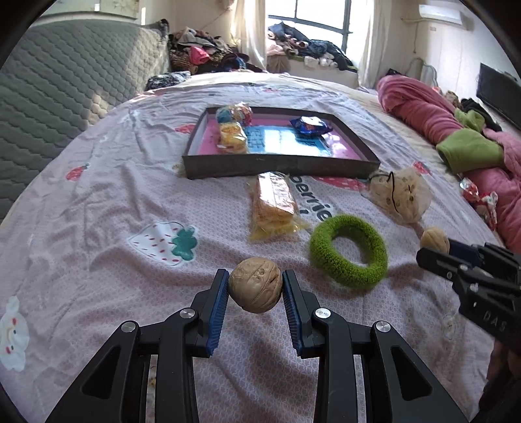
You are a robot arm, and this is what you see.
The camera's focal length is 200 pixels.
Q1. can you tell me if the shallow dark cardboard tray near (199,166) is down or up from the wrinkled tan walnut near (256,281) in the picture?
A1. up

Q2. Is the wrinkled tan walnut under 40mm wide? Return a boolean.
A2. true

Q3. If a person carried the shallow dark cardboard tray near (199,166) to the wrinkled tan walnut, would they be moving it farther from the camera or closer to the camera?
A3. closer

